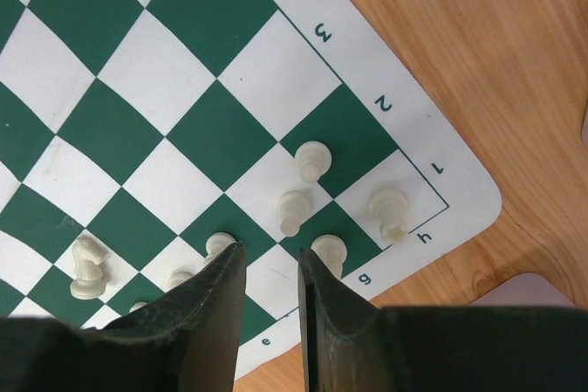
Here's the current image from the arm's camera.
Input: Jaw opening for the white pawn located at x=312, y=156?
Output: about 1.5 cm
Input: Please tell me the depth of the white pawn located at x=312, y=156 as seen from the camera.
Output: about 16.2 cm
